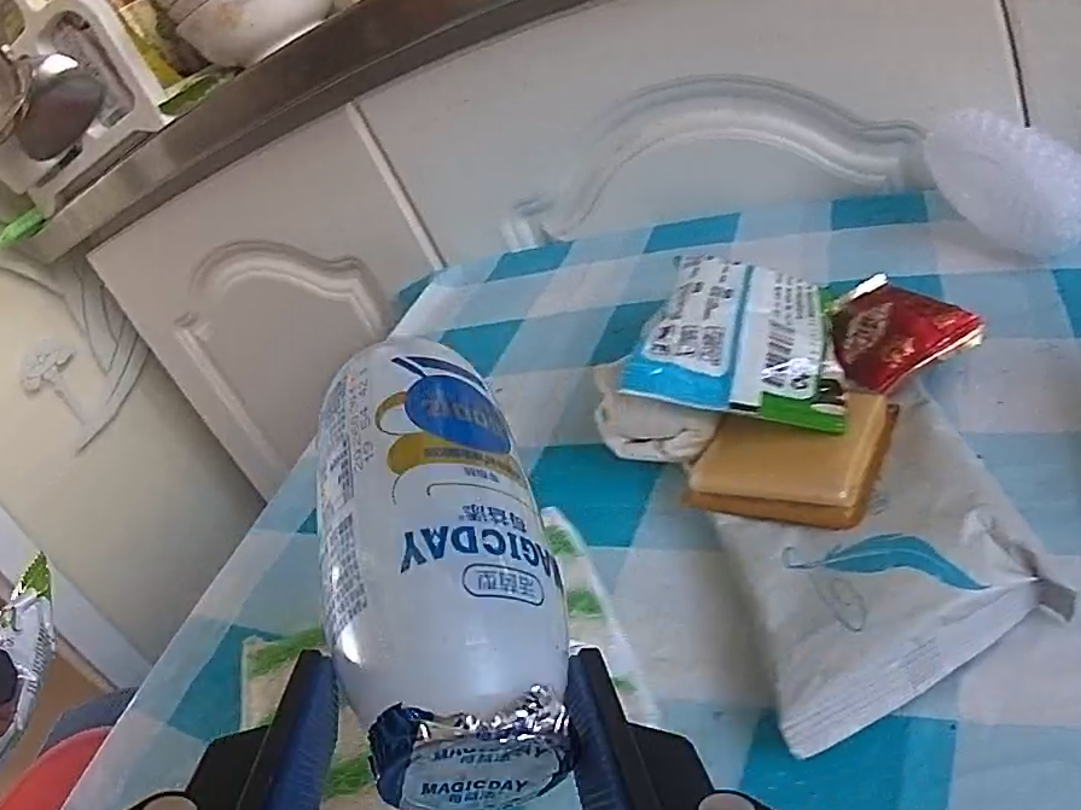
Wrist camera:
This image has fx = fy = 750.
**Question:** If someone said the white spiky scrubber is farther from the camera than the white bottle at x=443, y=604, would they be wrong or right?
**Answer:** right

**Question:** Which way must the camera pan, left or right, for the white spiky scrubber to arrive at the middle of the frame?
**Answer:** right

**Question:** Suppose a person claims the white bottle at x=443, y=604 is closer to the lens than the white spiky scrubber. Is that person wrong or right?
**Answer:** right

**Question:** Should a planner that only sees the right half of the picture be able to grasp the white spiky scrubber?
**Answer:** yes

